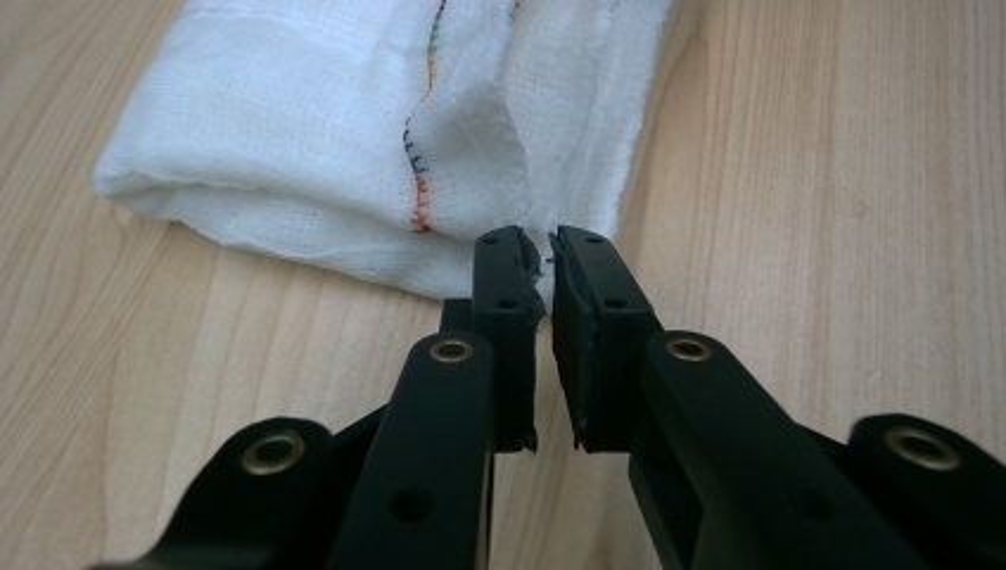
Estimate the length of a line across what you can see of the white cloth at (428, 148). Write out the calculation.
Physical size ≈ 13.4 cm
Endpoints: (107, 148), (632, 148)
Size in pixels = 632 - 107 = 525 px
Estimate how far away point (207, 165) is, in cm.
12.3
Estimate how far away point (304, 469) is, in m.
0.06
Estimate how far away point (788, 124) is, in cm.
13.9
